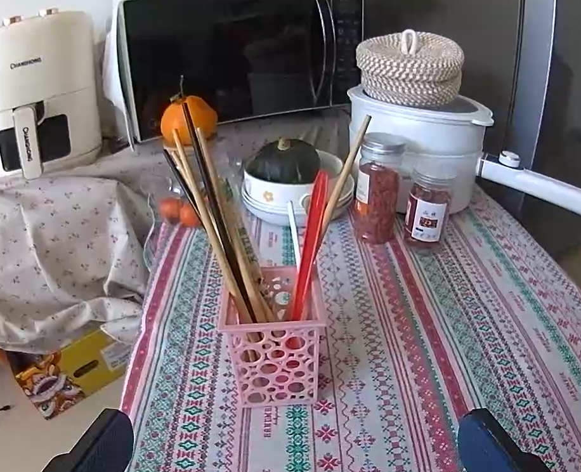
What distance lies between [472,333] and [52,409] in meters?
0.752

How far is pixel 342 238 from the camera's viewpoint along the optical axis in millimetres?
566

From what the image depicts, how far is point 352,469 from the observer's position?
263mm

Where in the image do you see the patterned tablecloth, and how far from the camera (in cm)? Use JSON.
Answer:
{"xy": [373, 443], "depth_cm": 28.3}

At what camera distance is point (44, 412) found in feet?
1.966

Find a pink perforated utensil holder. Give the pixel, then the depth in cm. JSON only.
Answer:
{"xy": [274, 346], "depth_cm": 28.4}

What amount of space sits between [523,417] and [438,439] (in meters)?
0.094

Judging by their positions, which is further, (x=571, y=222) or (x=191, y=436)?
(x=571, y=222)

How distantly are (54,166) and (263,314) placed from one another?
50.3 cm

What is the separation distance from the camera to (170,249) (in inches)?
21.32

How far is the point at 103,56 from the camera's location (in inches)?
24.13

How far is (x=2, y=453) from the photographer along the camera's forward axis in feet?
1.735

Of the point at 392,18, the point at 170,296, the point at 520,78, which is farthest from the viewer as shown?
the point at 392,18

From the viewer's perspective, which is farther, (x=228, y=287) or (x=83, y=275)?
(x=83, y=275)

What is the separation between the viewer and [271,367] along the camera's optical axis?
0.980 ft

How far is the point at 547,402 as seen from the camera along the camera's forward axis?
29.6 centimetres

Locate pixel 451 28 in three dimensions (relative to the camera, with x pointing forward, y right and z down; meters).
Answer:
(0.714, 0.340, -0.469)

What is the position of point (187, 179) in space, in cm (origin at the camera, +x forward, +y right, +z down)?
(32.2, -8.7, -5.0)

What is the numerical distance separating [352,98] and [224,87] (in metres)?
0.221
